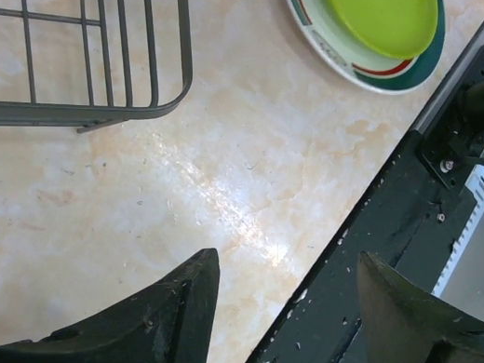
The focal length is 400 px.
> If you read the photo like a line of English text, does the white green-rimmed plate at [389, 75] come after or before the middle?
After.
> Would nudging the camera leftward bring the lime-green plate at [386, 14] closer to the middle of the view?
No.
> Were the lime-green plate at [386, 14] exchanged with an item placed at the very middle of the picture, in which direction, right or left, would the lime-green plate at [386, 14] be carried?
Left.
